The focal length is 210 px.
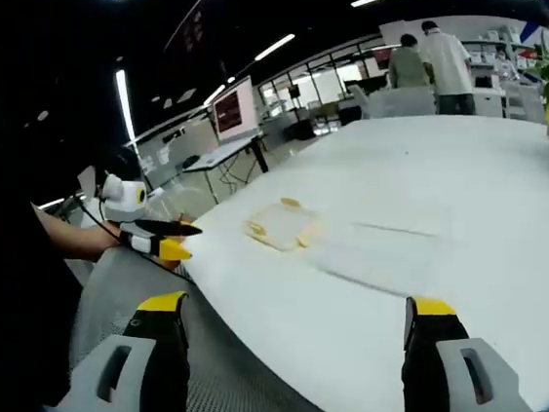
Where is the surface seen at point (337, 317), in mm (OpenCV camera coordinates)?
(70, 127, 203)

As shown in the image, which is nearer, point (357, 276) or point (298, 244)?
point (357, 276)

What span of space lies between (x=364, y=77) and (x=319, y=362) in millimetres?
5324

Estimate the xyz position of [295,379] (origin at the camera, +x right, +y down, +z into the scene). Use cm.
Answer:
(1.7, 17.6, 15.4)

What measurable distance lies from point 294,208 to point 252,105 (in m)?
0.505

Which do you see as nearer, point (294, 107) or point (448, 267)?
point (448, 267)

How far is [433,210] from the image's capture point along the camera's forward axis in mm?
268

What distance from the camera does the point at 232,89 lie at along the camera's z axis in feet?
2.604

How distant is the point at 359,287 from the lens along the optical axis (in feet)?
0.736

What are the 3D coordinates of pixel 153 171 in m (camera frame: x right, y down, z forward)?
(-3.010, -0.844, 4.453)

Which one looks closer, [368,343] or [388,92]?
[368,343]

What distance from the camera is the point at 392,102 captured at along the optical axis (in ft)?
3.891

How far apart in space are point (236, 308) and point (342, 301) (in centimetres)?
15.4

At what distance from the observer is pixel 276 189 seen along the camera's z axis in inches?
24.55

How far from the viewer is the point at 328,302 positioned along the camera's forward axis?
226 millimetres

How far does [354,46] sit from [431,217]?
17.794 ft

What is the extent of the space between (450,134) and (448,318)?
739mm

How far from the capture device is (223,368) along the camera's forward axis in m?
0.193

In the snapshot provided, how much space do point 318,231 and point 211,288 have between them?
219mm

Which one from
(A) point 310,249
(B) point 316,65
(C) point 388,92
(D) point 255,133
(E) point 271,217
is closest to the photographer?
(A) point 310,249

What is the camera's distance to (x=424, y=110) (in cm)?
102.6

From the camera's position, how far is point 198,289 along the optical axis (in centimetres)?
36.0

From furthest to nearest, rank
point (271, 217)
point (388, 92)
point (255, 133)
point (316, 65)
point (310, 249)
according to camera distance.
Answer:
1. point (316, 65)
2. point (388, 92)
3. point (255, 133)
4. point (271, 217)
5. point (310, 249)
